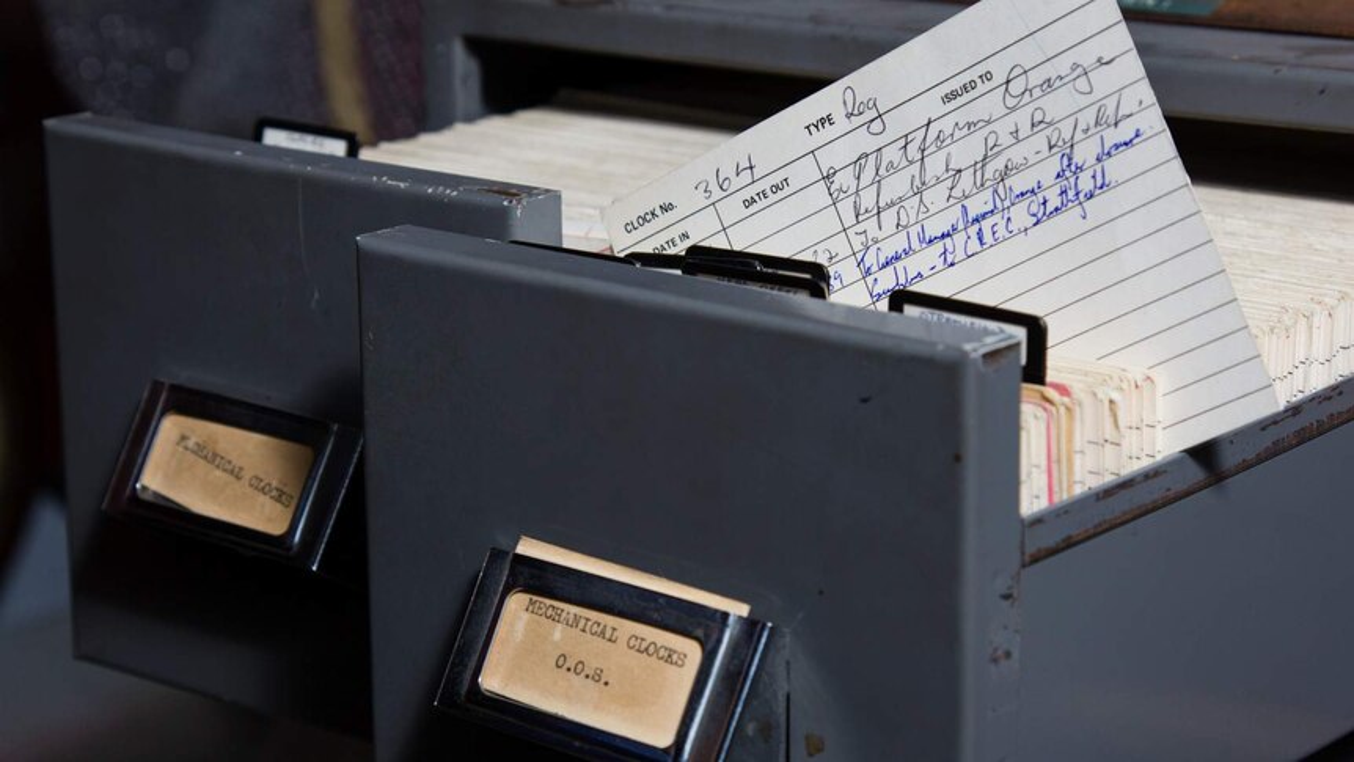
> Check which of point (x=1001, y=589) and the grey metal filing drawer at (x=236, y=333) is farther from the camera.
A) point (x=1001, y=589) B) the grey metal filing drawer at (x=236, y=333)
B)
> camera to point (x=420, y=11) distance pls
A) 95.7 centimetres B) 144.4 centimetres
A)
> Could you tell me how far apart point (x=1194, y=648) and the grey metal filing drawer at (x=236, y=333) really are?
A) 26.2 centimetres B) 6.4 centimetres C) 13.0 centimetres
A)
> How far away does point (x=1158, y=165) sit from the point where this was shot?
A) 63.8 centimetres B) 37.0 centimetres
A)
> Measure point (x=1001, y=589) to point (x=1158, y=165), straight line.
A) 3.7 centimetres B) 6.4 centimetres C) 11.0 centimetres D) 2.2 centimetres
C)
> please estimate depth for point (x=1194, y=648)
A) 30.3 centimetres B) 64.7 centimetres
B)
